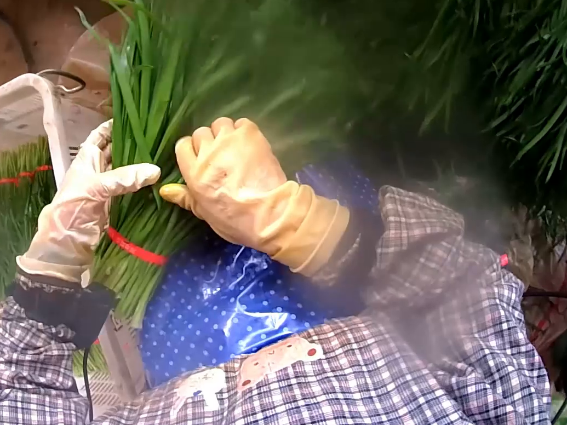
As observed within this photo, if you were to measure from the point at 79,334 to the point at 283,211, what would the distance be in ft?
0.782

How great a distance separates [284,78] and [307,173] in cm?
11.3

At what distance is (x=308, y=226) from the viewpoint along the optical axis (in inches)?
10.40

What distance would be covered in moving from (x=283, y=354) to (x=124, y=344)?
383mm

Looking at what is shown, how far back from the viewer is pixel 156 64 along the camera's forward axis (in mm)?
273

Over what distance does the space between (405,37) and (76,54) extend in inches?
28.15

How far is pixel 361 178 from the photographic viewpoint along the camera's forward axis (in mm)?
535

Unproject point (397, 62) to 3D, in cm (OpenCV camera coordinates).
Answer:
(19.7, -22.6, 48.5)

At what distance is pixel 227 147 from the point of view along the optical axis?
0.884 ft

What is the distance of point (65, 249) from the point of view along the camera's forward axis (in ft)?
0.846

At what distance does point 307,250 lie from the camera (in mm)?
267

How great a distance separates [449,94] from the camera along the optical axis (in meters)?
0.479

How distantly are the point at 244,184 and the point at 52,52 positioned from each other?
2.690 feet

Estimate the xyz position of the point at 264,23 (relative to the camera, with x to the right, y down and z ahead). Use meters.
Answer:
(-0.012, -0.202, 0.325)

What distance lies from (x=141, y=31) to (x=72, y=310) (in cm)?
28.4

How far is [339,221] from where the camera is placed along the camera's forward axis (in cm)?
27.4

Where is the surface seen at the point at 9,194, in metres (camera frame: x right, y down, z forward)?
(-0.654, -0.020, 0.618)

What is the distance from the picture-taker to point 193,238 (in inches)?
15.03
